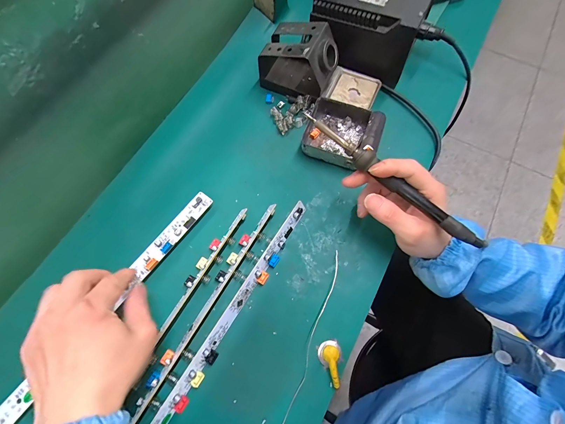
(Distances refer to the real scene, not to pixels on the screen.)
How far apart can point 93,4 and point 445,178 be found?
3.946ft

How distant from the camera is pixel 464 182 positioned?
3.671 ft

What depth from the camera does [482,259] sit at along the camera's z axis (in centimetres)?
29.7

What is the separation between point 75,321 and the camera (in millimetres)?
200

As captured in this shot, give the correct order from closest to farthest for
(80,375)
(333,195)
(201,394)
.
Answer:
1. (80,375)
2. (201,394)
3. (333,195)

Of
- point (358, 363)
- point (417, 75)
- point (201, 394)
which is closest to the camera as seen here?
point (201, 394)

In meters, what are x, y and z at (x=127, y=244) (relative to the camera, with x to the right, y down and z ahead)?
(-0.184, 0.038, 0.332)

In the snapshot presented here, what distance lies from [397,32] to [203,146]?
28.0 cm

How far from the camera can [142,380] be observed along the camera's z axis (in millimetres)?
279

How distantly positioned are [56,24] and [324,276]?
0.570 metres

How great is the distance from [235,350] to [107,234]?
7.84 inches

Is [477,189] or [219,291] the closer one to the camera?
[219,291]

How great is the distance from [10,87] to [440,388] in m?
0.771

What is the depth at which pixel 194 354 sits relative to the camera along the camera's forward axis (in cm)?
29.0

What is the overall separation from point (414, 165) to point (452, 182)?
1030mm

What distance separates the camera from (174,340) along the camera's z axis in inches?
11.63

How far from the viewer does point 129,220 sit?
1.108 ft

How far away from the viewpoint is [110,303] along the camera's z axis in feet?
0.720

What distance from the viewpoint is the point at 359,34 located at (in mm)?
362

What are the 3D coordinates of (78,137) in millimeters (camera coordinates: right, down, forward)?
(-274, -100, 377)

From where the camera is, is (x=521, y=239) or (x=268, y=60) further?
(x=521, y=239)

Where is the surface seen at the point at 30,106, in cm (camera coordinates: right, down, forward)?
(-35.9, -15.1, 39.9)

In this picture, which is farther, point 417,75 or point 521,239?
point 521,239
